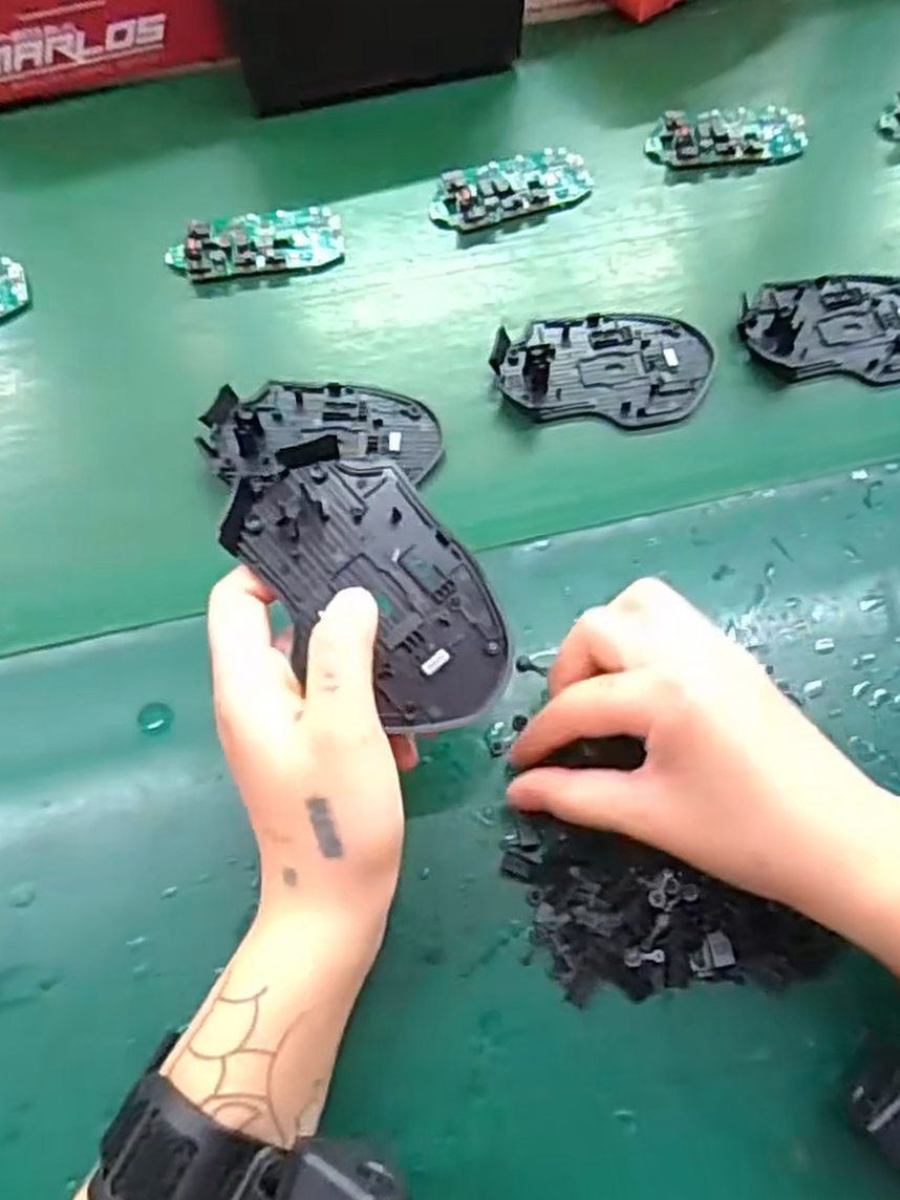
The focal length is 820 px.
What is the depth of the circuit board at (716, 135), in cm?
51.1
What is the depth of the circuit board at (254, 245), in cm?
46.9
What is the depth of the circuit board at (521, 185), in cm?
49.2
